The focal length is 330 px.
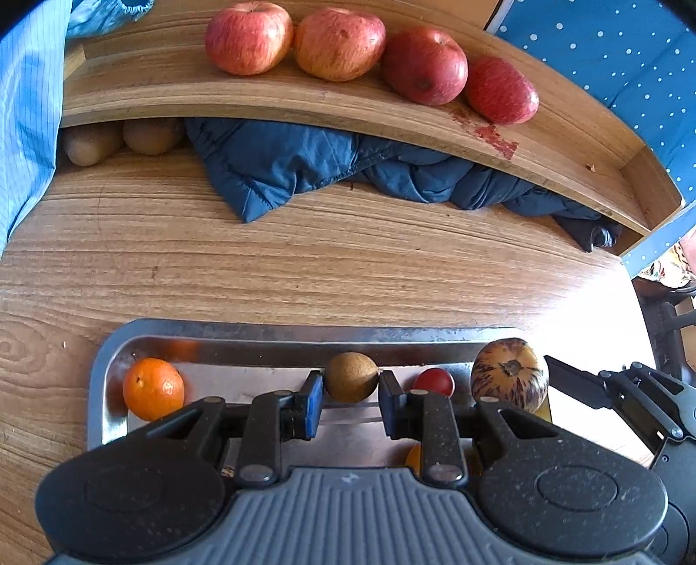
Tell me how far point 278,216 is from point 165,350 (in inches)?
4.63

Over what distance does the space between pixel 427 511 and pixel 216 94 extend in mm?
234

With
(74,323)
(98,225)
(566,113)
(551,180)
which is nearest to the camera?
(74,323)

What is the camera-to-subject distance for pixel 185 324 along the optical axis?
15.7 cm

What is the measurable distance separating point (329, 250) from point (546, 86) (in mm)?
280

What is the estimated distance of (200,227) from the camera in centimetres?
19.8

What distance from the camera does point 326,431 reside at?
6.49 inches

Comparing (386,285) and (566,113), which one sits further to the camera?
(566,113)

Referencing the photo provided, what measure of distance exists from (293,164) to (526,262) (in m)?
0.215

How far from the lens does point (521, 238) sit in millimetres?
274

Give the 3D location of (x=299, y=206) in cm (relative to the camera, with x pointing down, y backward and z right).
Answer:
(-6.8, -22.4, -3.7)

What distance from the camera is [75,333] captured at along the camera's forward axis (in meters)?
0.146

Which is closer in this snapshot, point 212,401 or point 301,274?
point 212,401

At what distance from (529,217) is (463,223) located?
9.9 centimetres

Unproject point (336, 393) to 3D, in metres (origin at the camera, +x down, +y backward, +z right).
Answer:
(0.043, -0.145, -0.006)

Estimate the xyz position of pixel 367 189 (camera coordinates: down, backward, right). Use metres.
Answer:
(-0.090, -0.248, 0.013)

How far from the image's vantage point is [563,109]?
246 mm

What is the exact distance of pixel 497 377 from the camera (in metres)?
0.159

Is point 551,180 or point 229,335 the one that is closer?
point 229,335

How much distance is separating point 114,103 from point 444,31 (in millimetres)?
265

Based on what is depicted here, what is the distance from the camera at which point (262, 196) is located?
0.680 feet

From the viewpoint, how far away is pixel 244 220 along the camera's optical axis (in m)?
0.204

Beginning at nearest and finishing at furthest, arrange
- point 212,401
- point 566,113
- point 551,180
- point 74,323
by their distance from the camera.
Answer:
point 212,401
point 74,323
point 551,180
point 566,113
